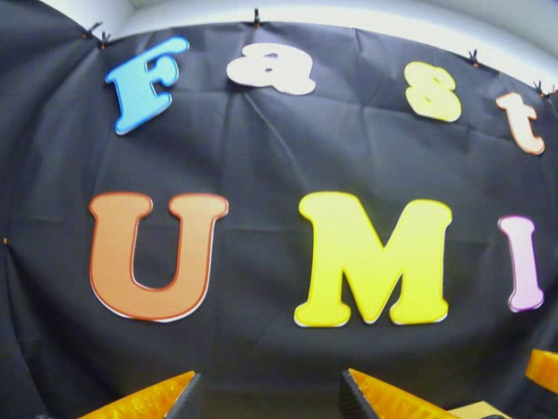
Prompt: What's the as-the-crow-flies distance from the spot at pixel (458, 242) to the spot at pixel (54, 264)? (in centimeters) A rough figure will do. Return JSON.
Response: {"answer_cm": 94}

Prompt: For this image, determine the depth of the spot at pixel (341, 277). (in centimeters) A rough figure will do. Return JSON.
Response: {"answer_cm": 54}

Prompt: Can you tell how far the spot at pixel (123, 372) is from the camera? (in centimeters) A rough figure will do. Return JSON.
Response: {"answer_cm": 48}

